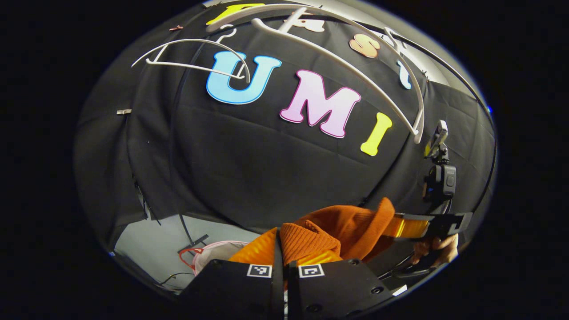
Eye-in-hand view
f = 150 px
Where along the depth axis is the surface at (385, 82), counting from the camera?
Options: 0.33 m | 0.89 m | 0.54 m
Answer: 0.54 m
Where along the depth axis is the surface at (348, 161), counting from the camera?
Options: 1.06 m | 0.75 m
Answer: 0.75 m
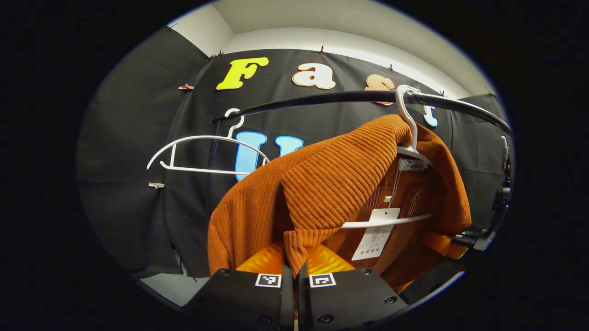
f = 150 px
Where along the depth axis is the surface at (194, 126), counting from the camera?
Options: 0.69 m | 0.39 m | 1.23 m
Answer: 0.69 m
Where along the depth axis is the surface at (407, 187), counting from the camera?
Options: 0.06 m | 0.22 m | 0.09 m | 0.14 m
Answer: 0.14 m
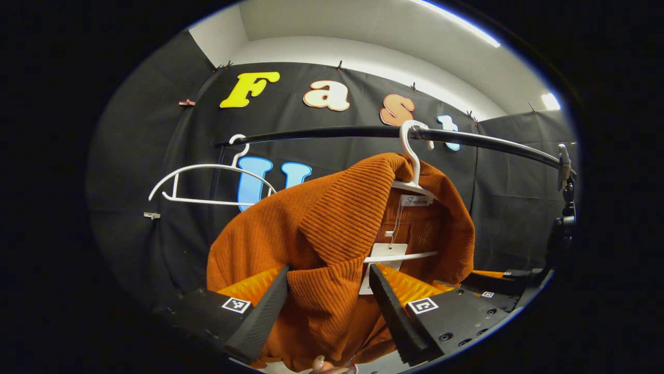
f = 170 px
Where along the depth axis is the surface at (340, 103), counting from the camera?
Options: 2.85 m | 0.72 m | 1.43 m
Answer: 0.72 m
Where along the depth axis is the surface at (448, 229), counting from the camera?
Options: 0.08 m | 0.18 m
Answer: 0.18 m
